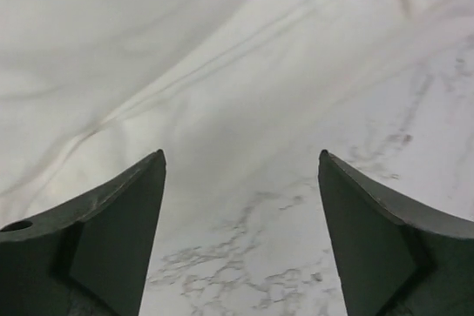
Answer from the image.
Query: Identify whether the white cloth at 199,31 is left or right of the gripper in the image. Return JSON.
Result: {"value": "left"}
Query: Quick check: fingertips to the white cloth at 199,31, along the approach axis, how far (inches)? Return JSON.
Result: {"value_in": 5.1}
